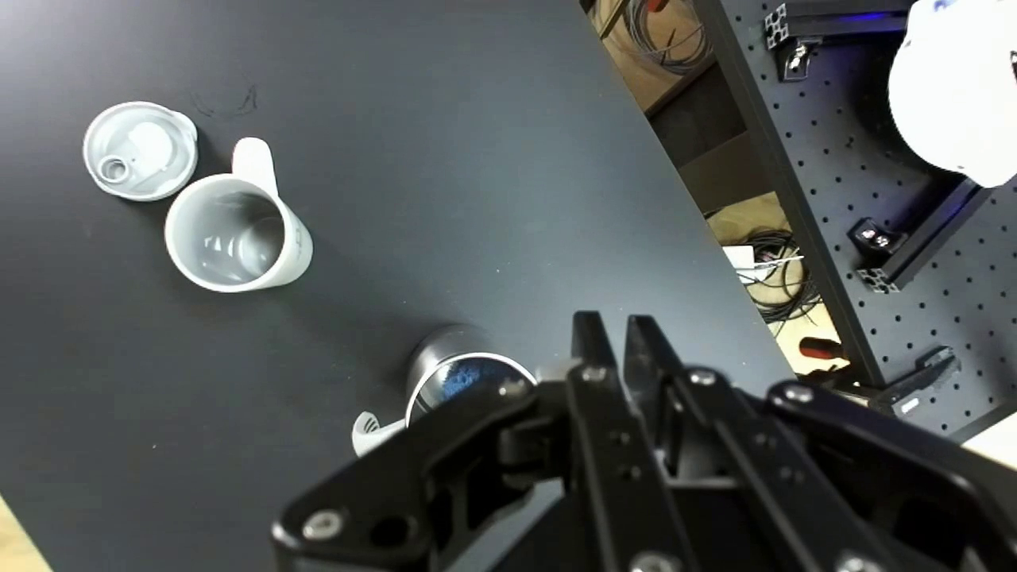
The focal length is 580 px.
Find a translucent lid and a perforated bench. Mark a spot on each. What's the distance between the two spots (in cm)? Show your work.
Translucent lid: pixel (141, 150), depth ≈ 51.6 cm
Perforated bench: pixel (937, 318), depth ≈ 58.6 cm
Offset across the image ≈ 77.1 cm
Depth offset = 58.6 - 51.6 = 7.0 cm
Total distance = √(offset across the image² + depth offset²) = √(77.1² + 7.0²) = 77.4 cm
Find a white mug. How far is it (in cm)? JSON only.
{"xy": [238, 230], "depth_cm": 52.0}
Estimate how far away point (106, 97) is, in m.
0.526
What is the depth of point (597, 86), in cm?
58.9
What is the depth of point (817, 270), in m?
0.593
